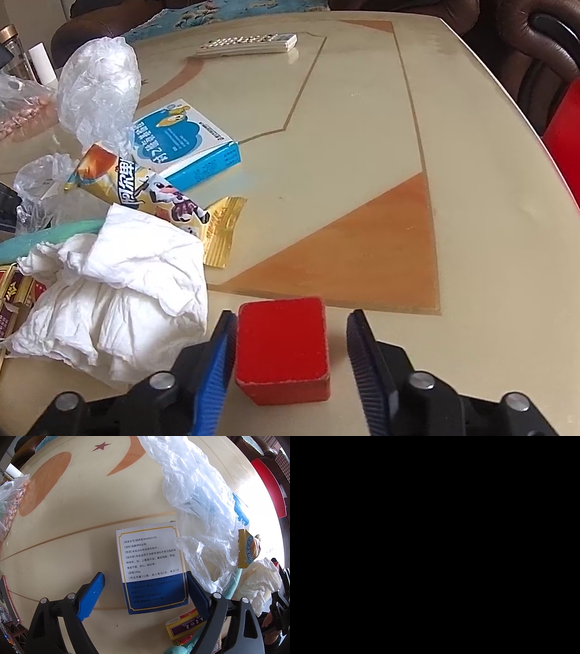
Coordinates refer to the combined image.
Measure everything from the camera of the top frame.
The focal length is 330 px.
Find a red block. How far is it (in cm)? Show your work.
Pixel: (283, 350)
Opposite edges: (236, 356), (329, 348)
Span in the image = √((329 - 236)² + (356 - 348)²) = 93 px
True span ≈ 2.9 cm
Depth = focal length × true span / span in the image = 330 × 2.9 / 93 = 10.3 cm
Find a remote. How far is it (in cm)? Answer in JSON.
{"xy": [248, 44], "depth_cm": 38.2}
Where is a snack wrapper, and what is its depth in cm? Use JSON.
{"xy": [151, 190], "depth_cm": 15.8}
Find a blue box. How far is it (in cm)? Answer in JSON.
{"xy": [184, 141], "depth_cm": 20.4}
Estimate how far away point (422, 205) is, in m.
0.175
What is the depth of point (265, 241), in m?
0.170
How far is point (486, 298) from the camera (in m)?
0.131
